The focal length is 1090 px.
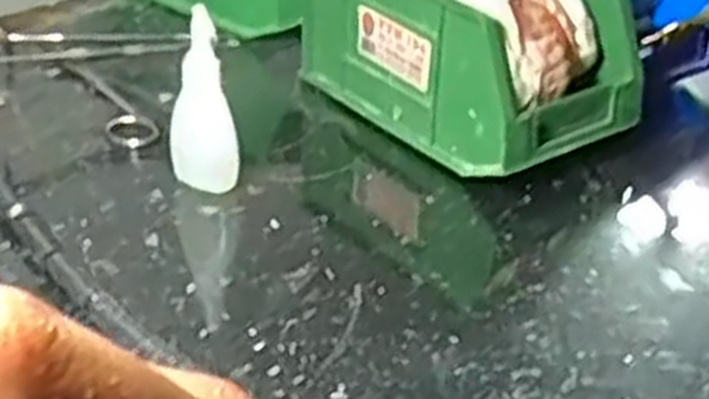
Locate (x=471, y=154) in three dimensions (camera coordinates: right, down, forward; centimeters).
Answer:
(5.8, -2.2, 53.1)

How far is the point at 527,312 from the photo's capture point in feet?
1.459

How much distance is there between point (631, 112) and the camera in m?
0.550

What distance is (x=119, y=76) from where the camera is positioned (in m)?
0.611

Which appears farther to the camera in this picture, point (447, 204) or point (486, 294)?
point (447, 204)

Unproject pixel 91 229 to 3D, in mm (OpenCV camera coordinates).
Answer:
(-116, 13, 489)

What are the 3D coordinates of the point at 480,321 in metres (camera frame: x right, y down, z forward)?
(0.051, 0.049, 0.439)

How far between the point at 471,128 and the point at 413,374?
156mm

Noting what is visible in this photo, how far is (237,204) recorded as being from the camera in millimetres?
513

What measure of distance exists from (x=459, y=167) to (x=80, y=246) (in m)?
0.184

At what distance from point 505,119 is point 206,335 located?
0.170m

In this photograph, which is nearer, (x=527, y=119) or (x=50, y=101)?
(x=527, y=119)

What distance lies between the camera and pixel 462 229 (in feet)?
1.636

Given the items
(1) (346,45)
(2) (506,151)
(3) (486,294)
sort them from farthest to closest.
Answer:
(1) (346,45)
(2) (506,151)
(3) (486,294)

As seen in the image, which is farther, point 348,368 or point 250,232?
point 250,232

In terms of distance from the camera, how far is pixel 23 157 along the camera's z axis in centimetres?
53.1

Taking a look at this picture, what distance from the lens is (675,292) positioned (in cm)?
45.5

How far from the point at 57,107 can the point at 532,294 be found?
0.923 feet

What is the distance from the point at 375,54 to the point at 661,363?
23.2cm

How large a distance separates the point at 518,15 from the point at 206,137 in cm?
15.7

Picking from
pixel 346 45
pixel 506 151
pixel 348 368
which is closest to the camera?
pixel 348 368

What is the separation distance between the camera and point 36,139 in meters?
0.552

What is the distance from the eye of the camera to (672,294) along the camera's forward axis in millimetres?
454
